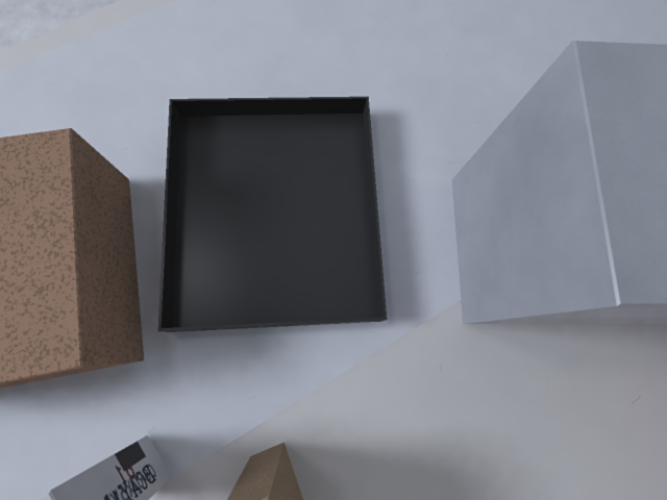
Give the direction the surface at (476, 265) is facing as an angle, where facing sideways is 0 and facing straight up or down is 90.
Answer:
0°.
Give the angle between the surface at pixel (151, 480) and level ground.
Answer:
90°.
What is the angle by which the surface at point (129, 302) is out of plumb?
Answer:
0°.
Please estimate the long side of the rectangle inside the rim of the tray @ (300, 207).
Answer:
15.9 centimeters.
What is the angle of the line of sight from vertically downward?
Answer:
14°.
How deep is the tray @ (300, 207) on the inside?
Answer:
1.9 centimeters.
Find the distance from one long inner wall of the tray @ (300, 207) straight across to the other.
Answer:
14.0 centimeters.
